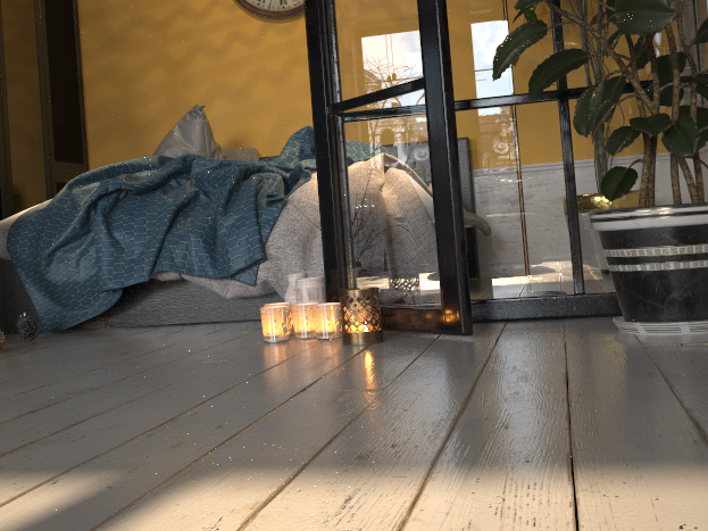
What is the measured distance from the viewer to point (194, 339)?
3068 millimetres

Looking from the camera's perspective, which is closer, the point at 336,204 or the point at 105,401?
the point at 105,401

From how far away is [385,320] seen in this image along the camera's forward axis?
111 inches

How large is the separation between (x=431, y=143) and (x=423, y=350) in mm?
546

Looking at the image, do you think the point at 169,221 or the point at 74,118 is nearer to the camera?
the point at 169,221

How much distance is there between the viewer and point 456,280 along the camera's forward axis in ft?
8.32

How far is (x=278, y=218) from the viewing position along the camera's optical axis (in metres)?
3.48

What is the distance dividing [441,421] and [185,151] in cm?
366

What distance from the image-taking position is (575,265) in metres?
2.90

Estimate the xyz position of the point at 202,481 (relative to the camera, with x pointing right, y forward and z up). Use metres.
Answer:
(-0.18, 1.20, -0.25)

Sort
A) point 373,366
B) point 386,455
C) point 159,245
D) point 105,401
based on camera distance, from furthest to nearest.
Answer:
1. point 159,245
2. point 373,366
3. point 105,401
4. point 386,455

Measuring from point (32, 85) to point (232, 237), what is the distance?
251cm

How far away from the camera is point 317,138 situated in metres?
3.03

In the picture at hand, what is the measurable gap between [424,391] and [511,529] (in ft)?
2.69

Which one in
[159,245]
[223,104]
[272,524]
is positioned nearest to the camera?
[272,524]

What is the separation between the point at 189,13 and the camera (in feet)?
19.3

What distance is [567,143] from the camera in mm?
2894

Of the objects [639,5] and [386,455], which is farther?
[639,5]

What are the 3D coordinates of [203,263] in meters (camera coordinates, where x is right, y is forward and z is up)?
(-0.53, 3.50, 0.01)

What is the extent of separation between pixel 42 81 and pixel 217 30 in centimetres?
107

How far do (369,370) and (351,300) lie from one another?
0.88 m

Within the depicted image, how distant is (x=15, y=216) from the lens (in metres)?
3.89

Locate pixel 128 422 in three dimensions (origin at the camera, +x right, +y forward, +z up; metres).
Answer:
(-0.37, 1.65, -0.26)
